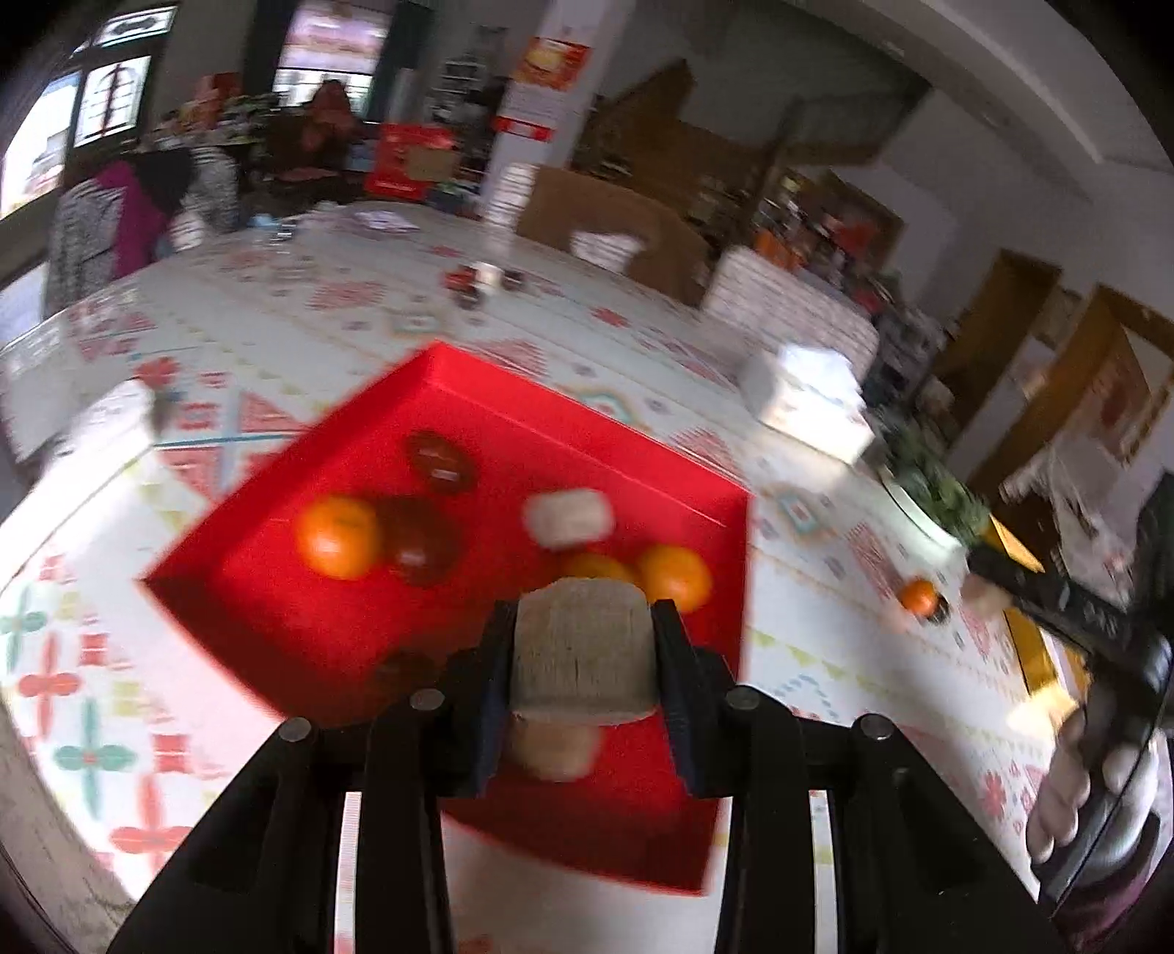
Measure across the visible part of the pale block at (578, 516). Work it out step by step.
Actual size: about 4.6 cm
Opposite edges: (524, 526), (612, 511)
Size in the image = sqrt((612 - 524)^2 + (526 - 511)^2) = 89 px
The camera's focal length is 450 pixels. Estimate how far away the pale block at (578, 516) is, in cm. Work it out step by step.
Depth = focal length * actual size / size in the image = 450 * 4.6 / 89 = 23.3 cm
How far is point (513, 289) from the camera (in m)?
0.48
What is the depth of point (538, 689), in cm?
9.0
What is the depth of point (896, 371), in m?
3.23
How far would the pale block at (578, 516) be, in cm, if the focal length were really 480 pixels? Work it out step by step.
Depth = focal length * actual size / size in the image = 480 * 4.6 / 89 = 24.8 cm
